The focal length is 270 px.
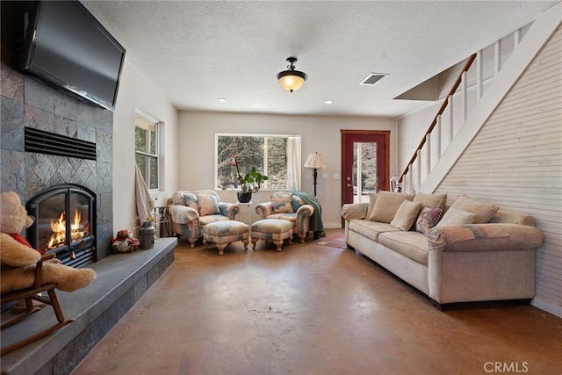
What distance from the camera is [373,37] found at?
2.61 m

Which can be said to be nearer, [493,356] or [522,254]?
[493,356]

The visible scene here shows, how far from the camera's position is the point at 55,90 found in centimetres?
199

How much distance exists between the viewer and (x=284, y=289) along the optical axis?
2600 millimetres

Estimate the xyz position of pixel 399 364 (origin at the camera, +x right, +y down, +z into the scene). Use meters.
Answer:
(0.68, 1.01, 1.54)

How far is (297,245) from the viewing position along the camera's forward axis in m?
4.34

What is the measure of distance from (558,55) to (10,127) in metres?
3.89

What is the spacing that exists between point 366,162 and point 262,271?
4.03m

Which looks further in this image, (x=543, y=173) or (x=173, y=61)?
(x=173, y=61)

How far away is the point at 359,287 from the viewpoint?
105 inches

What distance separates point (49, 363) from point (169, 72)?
3180mm

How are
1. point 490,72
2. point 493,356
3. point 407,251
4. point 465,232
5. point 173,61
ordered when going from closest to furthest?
1. point 493,356
2. point 465,232
3. point 407,251
4. point 173,61
5. point 490,72

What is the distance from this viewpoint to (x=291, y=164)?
5.83m

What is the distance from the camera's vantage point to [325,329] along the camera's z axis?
1897 mm

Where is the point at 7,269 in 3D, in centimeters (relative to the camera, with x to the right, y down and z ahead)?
(-124, 37, 123)

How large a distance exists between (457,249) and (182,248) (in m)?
3.55

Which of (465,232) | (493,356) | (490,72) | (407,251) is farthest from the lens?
(490,72)

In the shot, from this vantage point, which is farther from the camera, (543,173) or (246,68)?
(246,68)

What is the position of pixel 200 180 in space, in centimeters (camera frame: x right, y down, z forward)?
(-165, -14, 556)

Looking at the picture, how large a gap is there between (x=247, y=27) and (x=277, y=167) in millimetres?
3626

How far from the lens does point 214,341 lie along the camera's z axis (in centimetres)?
175

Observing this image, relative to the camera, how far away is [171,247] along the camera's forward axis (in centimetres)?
321

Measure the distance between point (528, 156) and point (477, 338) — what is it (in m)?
1.61
